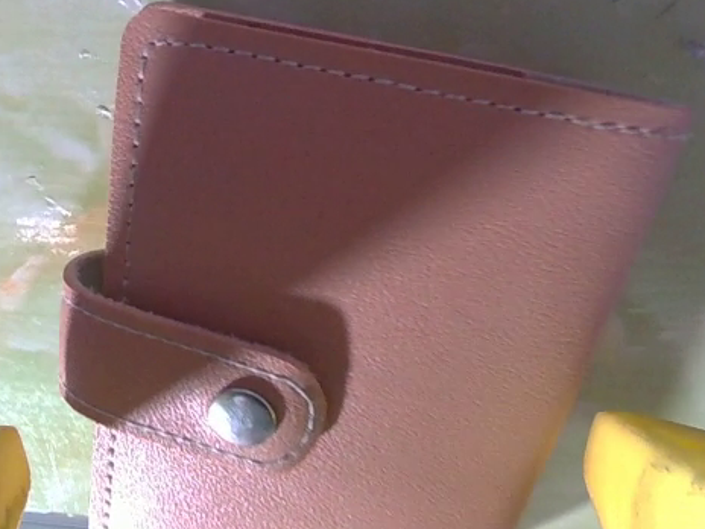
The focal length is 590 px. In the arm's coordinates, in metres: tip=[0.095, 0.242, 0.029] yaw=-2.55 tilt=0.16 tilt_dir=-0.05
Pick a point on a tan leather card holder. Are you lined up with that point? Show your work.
Tan leather card holder: pixel (366, 354)
Going straight down, the gripper lands at: (305, 450)
Offset right in the picture ≈ 0.010 m
Offset up in the picture ≈ 0.020 m
Picture right, in the arm's axes = (cos(yaw), sin(yaw)) = (cos(-2.55), sin(-2.55)) = (-0.830, -0.558)
Picture up, in the arm's axes = (-sin(yaw), cos(yaw)) = (0.558, -0.830)
Move = offset right × picture right + offset up × picture up = 0.010 × (-0.830, -0.558) + 0.020 × (0.558, -0.830) = (0.003, -0.022) m
Goal = tip + move = (0.095, 0.242) + (0.003, -0.022) = (0.098, 0.220) m
Distance to move = √(0.003² + (-0.022)²) = 0.022 m
Lined up (within 0.02 m)? 0.022 ≥ 0.02, so no
